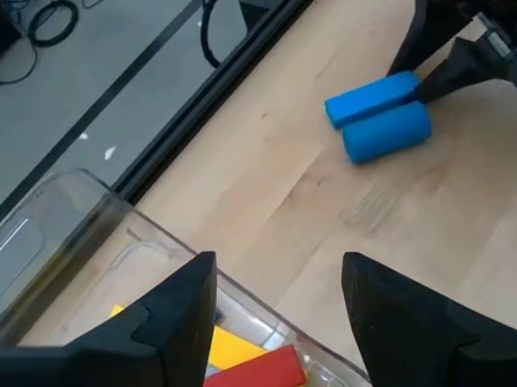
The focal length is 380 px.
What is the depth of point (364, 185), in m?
0.30
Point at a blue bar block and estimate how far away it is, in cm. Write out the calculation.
Position in the image: (378, 97)
Opposite edges: (329, 115), (418, 81)
Size in the image = √((418 - 329)² + (115 - 81)²) = 95 px
True size ≈ 7.7 cm
Distance from the camera = focal length × true size / size in the image = 380 × 7.7 / 95 = 30.8 cm
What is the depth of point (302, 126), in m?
0.34
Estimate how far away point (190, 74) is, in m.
1.58
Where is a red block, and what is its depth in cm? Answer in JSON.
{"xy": [247, 382], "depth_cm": 23.7}
